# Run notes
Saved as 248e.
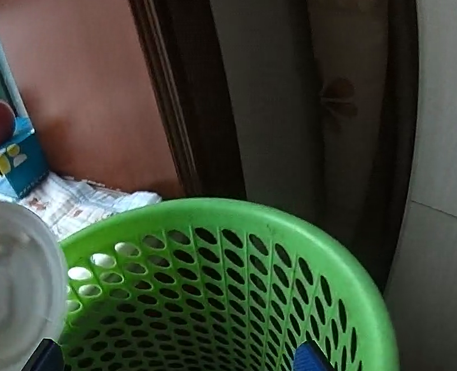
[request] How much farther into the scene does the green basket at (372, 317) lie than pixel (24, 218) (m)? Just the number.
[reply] 0.026
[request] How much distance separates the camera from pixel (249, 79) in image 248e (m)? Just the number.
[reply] 0.428
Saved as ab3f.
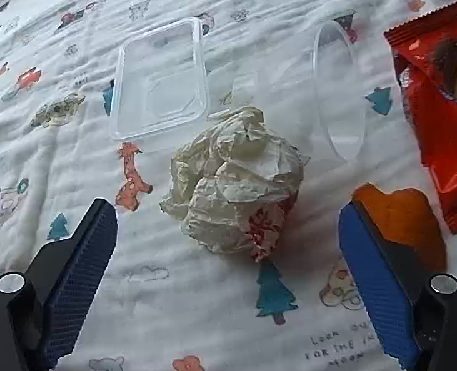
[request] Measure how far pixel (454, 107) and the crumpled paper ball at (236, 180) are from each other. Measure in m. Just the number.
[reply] 0.103
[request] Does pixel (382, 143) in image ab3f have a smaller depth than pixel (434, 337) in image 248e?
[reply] Yes.
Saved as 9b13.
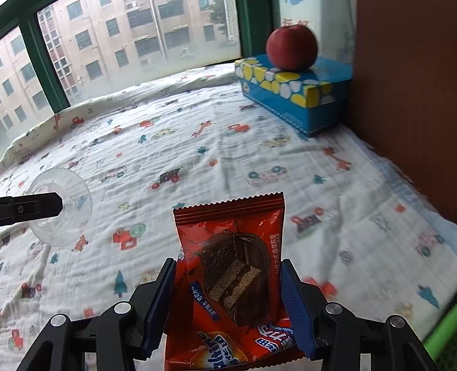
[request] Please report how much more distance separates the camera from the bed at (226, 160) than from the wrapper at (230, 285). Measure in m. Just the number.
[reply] 0.223
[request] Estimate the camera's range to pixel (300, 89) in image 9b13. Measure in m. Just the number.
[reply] 0.291
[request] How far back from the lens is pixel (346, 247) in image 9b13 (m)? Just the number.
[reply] 0.198
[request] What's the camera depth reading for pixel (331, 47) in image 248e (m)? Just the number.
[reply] 0.498
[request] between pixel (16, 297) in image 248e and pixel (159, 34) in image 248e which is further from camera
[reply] pixel (159, 34) in image 248e
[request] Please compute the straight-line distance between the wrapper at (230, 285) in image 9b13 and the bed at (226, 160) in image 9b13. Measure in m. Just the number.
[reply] 0.239
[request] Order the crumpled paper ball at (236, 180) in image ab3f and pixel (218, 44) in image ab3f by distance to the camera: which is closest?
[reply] crumpled paper ball at (236, 180) in image ab3f
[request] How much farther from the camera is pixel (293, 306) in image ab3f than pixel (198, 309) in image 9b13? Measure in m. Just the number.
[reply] 0.065
